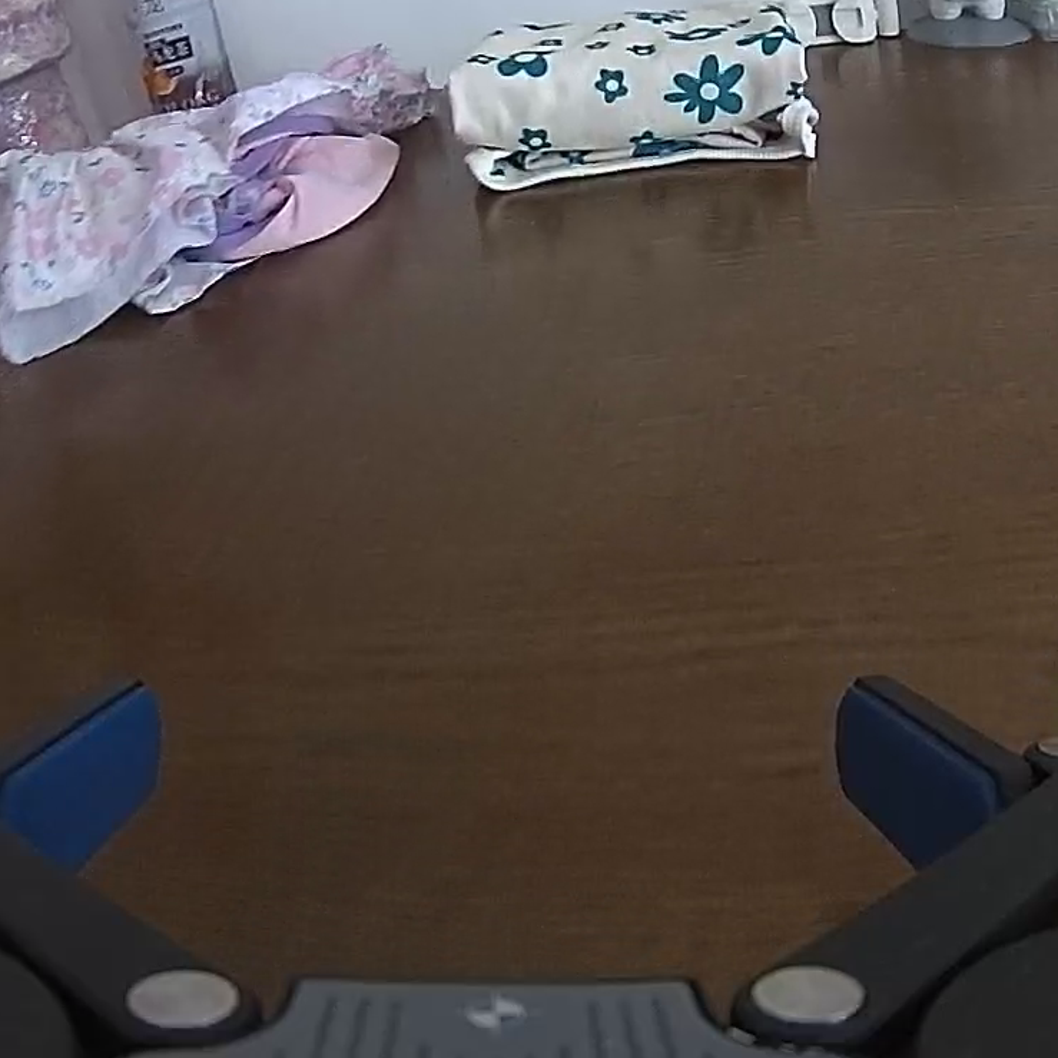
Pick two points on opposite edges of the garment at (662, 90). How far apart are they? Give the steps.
Actual size ≈ 15.9 cm
Opposite edges: (452, 114), (805, 74)
Apparent size = √((805 - 452)² + (114 - 74)²) = 355 px
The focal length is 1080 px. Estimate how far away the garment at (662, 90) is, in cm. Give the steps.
Distance from the camera = focal length · actual size / apparent size = 1080 · 15.9 / 355 = 48.4 cm
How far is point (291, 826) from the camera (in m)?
0.194
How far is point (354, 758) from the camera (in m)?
0.207
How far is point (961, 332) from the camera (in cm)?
29.7
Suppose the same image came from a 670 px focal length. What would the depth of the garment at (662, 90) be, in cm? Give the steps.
Distance from the camera = focal length · actual size / apparent size = 670 · 15.9 / 355 = 30.0 cm
